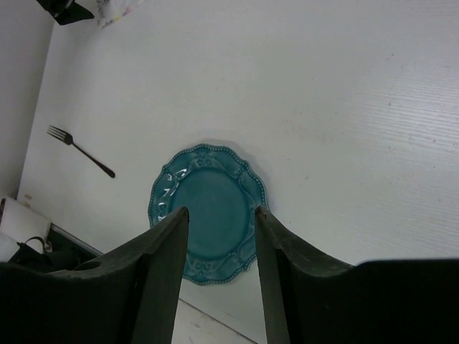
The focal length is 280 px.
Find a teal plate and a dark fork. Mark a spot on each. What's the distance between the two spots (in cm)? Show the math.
Teal plate: at (206, 179), depth ≈ 43.0 cm
Dark fork: at (54, 132), depth ≈ 61.8 cm
Gap across the image ≈ 36.4 cm
Depth gap = 61.8 - 43.0 = 18.8 cm
Distance = √(gap across the image² + depth gap²) = √(36.4² + 18.8²) = 41.0 cm
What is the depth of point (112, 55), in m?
0.549
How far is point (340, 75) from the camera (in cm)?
35.4
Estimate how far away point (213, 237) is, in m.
0.419
